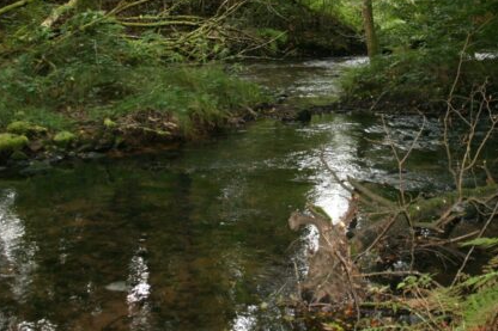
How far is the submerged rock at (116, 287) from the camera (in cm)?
472.7
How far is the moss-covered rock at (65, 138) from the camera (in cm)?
902.3
